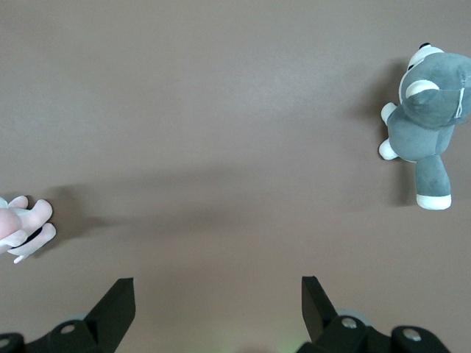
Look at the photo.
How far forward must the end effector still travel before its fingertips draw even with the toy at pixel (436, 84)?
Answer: 265 millimeters
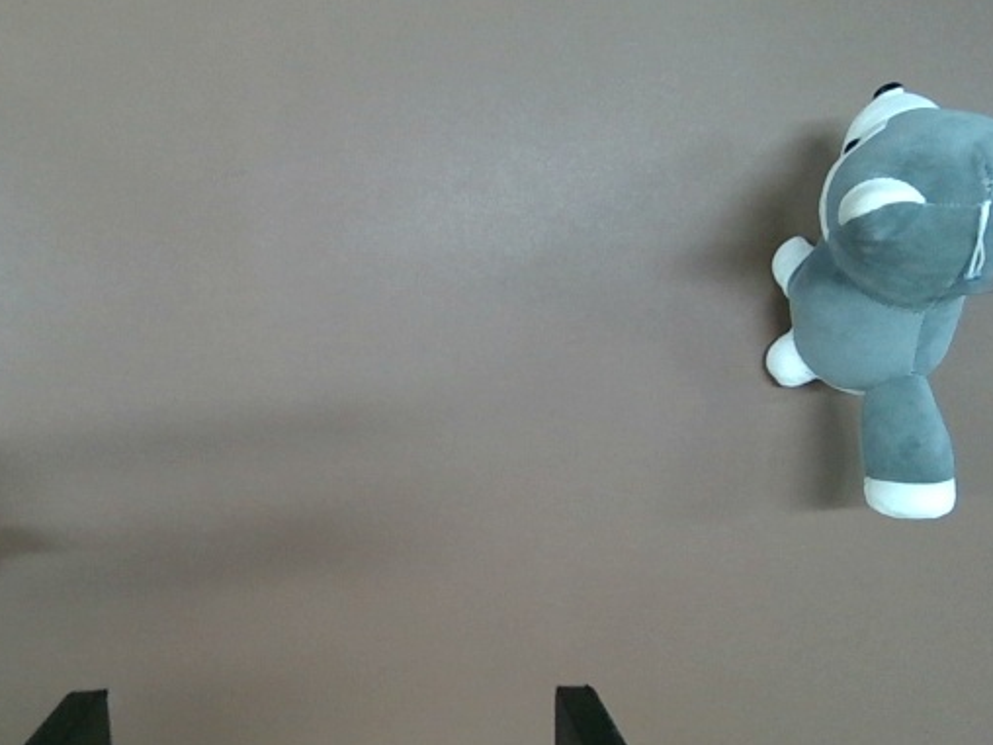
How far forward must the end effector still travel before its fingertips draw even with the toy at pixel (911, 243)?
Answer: 279 millimeters
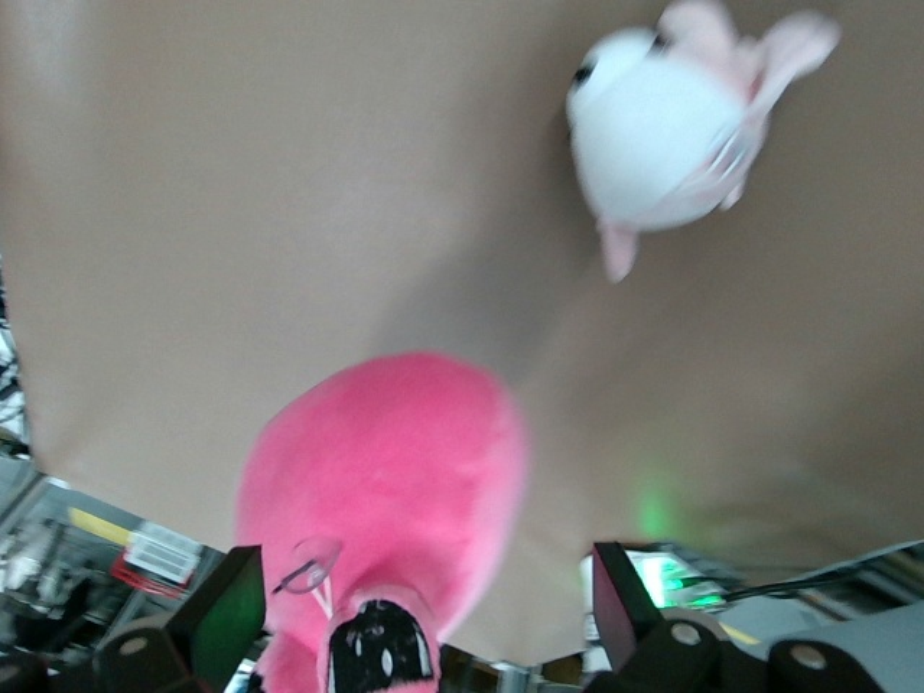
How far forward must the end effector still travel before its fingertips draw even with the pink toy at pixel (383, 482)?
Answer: 120 millimeters
